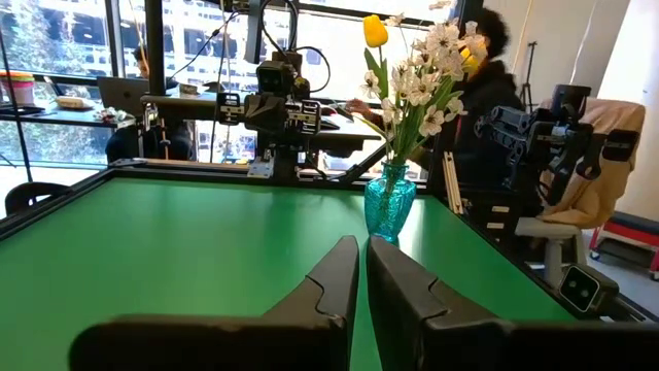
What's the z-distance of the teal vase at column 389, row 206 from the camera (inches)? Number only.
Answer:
21.0
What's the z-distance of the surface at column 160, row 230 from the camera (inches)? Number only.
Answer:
20.6
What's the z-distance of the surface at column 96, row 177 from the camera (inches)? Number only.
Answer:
26.6
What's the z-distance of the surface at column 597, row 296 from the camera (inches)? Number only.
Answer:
15.5
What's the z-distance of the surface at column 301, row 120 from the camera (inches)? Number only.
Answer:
24.4
